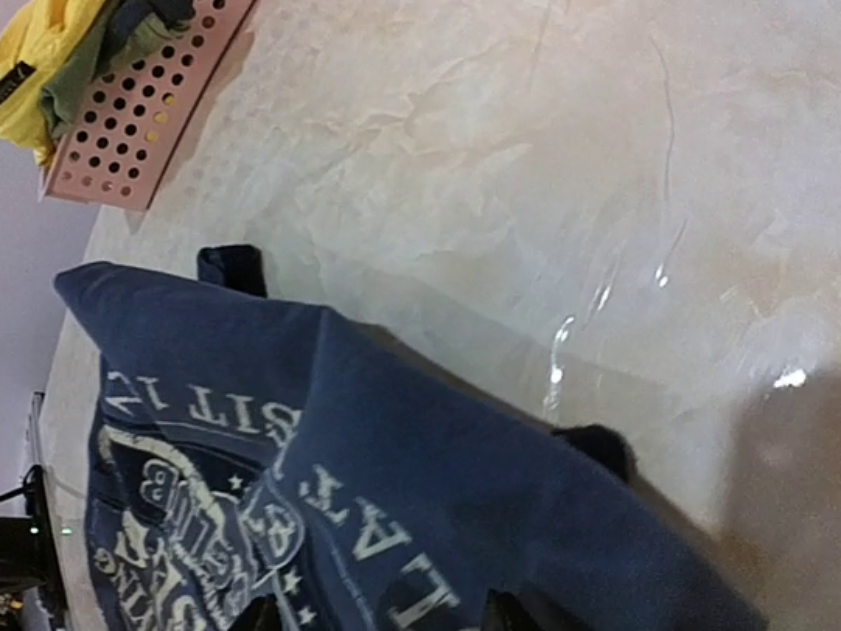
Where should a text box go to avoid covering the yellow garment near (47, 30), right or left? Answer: right
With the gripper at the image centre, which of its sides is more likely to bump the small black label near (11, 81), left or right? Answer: left
